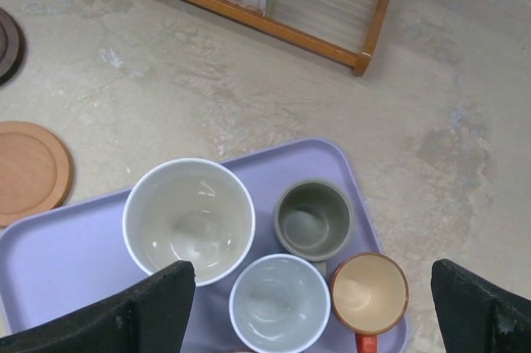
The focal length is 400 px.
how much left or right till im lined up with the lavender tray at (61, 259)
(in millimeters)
left 208 mm
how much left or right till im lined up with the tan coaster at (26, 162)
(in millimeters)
left 241 mm
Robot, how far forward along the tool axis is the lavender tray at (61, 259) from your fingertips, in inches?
4.0 in
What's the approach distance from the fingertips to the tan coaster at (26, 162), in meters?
0.168 m
